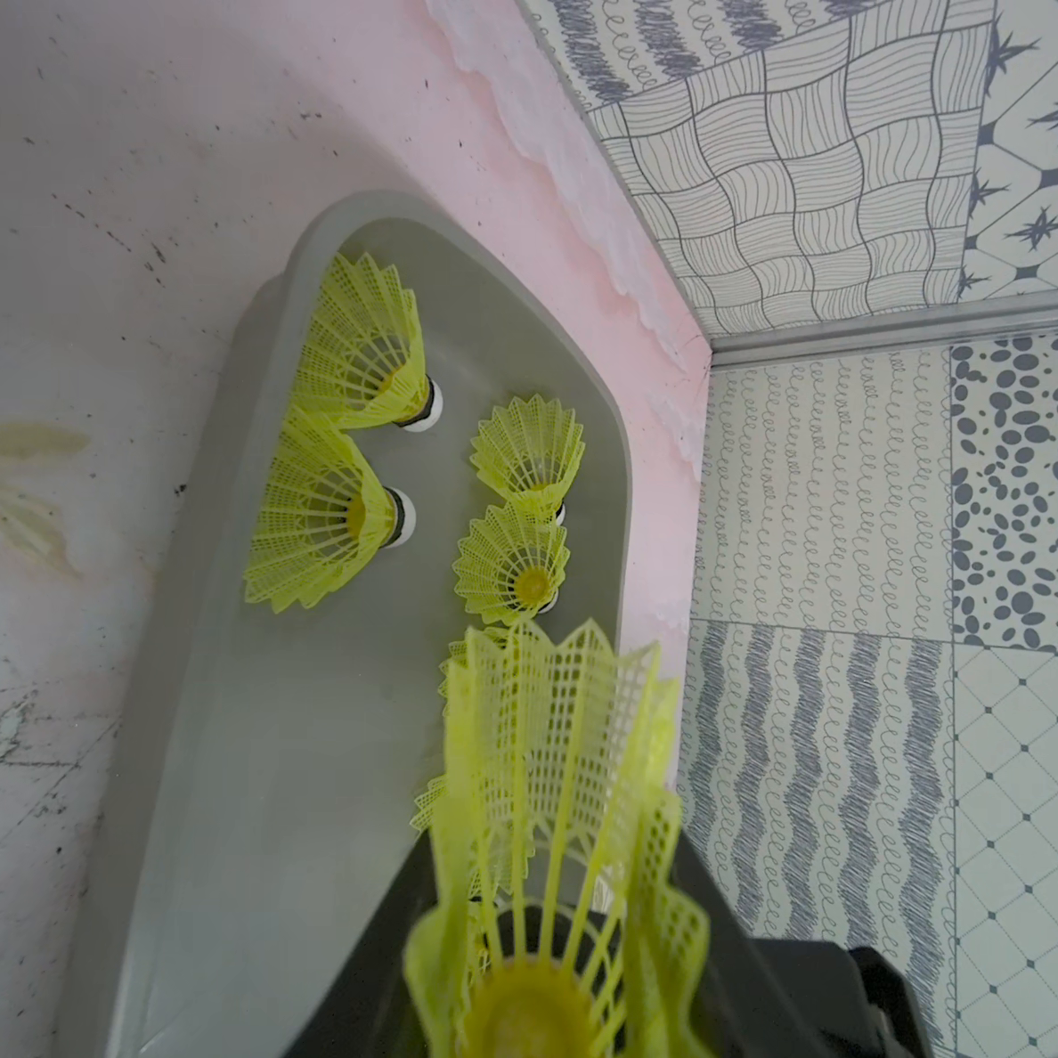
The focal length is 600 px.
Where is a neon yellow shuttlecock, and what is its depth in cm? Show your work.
Pixel: (524, 458)
Opposite edges: (503, 498), (553, 399)
Span in pixels = √((553 - 503)² + (498 - 399)²) = 111 px
Physical span ≈ 6.2 cm
Depth = focal length · physical span / span in pixels = 600 · 6.2 / 111 = 33.5 cm
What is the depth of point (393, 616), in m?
0.288
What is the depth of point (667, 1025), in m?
0.076
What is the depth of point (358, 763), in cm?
27.2
